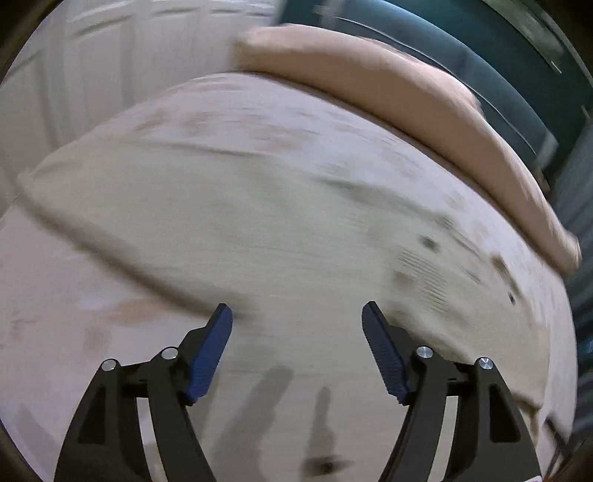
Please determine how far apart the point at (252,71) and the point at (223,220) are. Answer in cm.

Approx. 56.8 centimetres.

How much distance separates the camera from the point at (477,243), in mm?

Approx. 290 millimetres.

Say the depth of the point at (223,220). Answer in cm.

Approx. 19.4 centimetres.

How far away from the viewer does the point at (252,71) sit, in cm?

Approx. 49.8 centimetres.

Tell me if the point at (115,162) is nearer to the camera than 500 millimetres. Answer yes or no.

Yes.

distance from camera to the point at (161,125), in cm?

Approx. 24.5 centimetres.

